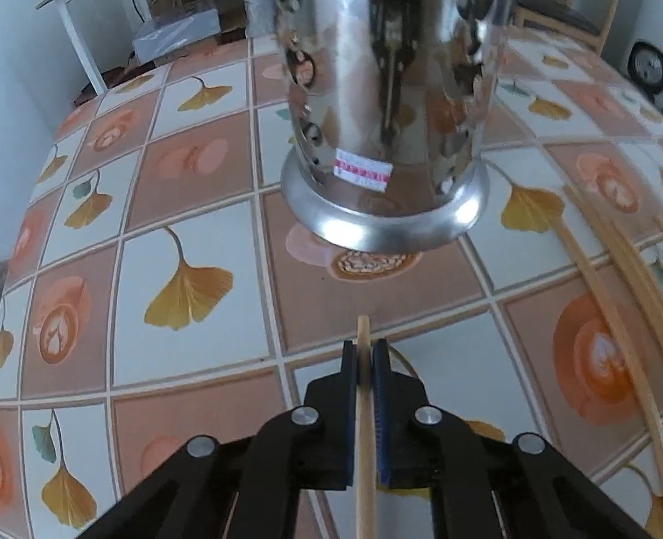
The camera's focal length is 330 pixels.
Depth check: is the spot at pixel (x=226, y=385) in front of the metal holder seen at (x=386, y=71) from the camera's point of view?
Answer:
No.
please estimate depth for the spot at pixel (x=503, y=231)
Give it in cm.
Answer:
15.6 centimeters.
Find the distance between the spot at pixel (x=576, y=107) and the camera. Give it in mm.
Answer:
216 millimeters.
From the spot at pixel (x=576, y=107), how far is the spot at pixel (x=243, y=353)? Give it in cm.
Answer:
33.2 centimeters.
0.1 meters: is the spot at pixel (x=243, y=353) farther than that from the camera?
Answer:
Yes.
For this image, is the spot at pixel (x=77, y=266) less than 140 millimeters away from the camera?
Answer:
No.
